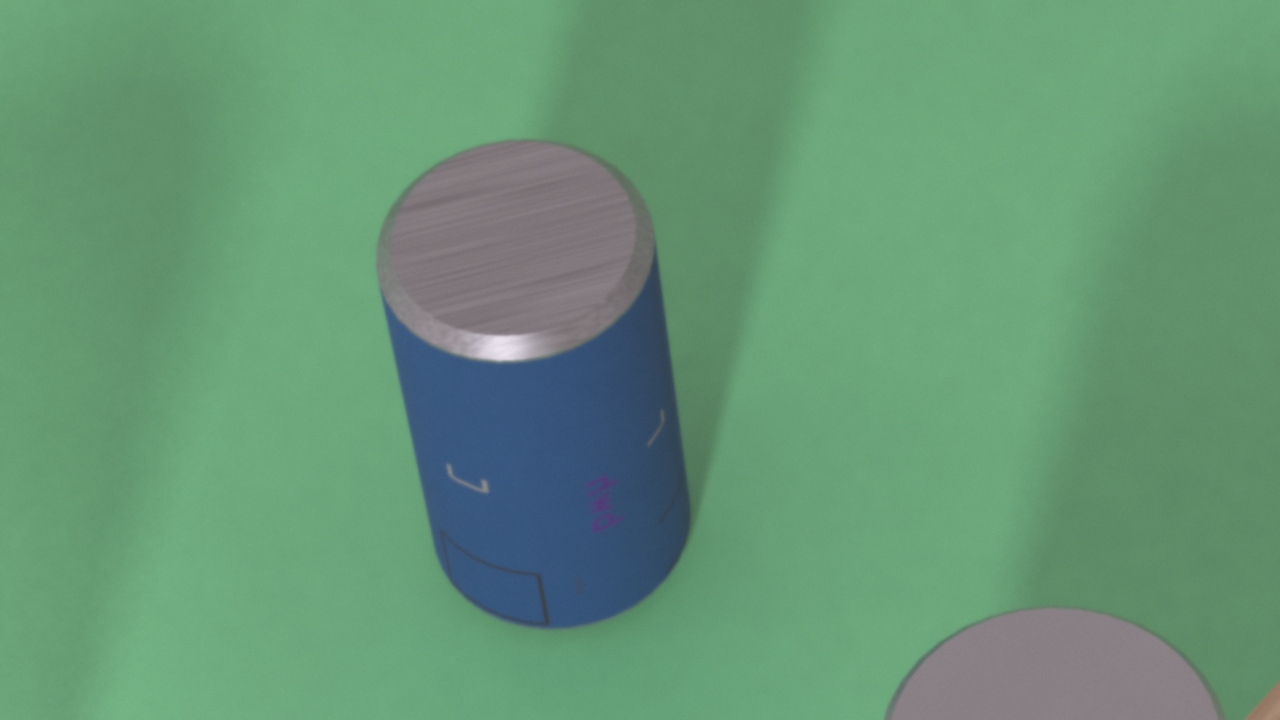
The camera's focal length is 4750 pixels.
Q: From the camera, how far is the can near x=537, y=381? Tell me briefly.
A: I'd estimate 110.7 centimeters.
Q: What distance separates the spot at pixel x=482, y=136 from the camera? Tell me briefly.
A: 129.3 centimeters.
Q: Distance, the spot at pixel x=482, y=136 to the can near x=537, y=381? Tell me briefly.
A: My estimate is 19.9 centimeters.
Q: 90 centimeters — is the spot at pixel x=271, y=213 closer than that to the camera? (Y/N)
A: N.
